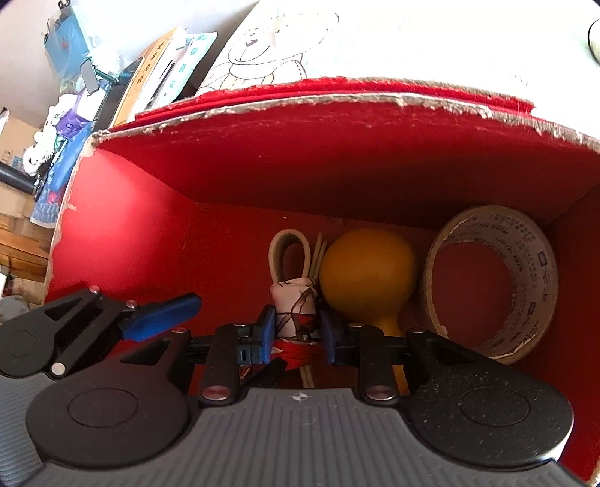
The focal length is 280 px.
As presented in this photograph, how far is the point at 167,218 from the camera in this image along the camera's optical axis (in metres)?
0.222

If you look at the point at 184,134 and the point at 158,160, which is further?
the point at 158,160

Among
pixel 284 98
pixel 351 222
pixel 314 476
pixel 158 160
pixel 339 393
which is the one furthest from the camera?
pixel 351 222

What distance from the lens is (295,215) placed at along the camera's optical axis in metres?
0.217

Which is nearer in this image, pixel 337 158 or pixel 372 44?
pixel 337 158

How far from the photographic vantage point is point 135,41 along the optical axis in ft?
1.519

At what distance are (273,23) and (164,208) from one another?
1.039 feet

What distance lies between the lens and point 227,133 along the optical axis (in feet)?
0.385

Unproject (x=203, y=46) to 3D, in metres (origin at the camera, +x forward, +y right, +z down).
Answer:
(0.388, -0.176, -0.354)

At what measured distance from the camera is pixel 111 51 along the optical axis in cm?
43.6

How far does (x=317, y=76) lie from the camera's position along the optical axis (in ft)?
0.836

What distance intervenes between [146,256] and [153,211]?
0.037 metres

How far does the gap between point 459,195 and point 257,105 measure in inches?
4.10

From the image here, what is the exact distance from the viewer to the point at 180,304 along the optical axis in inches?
6.18

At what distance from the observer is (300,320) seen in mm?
141

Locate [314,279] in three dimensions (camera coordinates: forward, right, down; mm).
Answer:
(159, 8, 21)

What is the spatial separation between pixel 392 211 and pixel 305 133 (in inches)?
3.39

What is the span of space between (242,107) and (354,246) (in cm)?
8.8

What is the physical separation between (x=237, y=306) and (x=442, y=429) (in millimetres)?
192

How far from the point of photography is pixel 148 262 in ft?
0.680

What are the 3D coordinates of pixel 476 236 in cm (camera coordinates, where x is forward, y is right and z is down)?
(15.7, 11.4, -0.5)

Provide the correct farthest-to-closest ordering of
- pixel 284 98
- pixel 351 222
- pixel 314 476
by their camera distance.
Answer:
1. pixel 351 222
2. pixel 284 98
3. pixel 314 476

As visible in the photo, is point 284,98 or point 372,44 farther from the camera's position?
point 372,44
